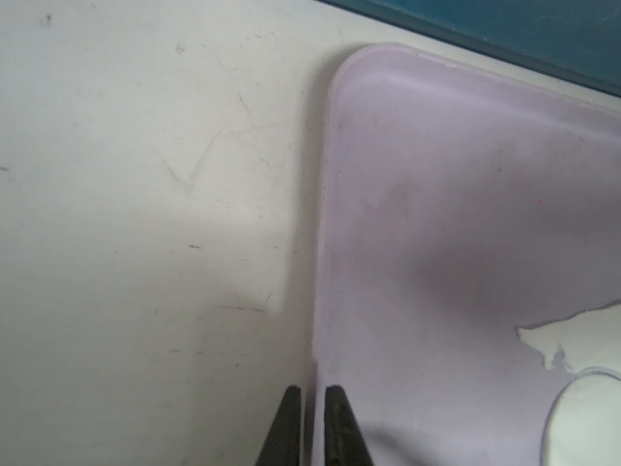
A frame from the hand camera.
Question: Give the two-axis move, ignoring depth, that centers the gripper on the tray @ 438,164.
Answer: Translate 0.057 metres to the right and 0.057 metres up.

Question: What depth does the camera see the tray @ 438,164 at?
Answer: 0.128 metres or so.

